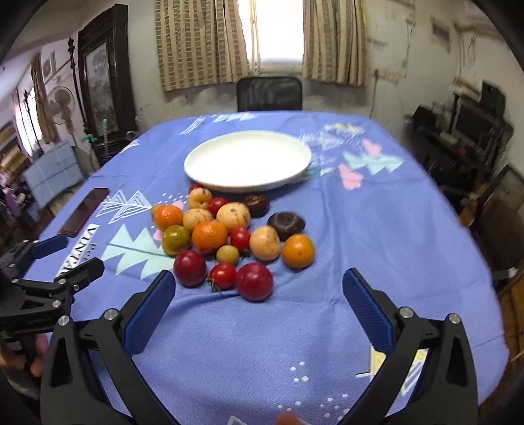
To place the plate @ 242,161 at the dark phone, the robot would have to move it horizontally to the left in the image.
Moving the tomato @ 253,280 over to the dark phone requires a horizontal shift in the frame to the left.
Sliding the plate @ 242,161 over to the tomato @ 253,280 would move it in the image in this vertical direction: down.
